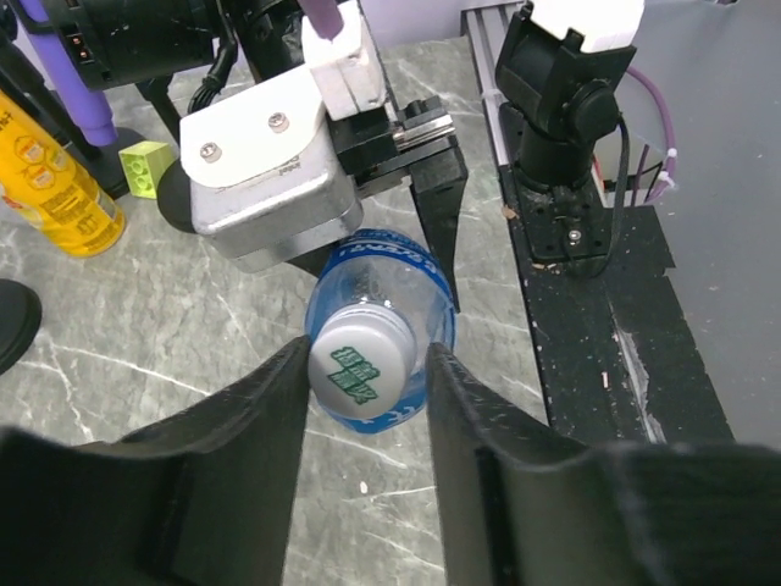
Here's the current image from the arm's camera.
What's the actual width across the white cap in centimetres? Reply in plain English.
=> The width of the white cap is 2.9 centimetres.
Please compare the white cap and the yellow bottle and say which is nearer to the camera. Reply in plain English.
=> Between the white cap and the yellow bottle, the one closer to the camera is the white cap.
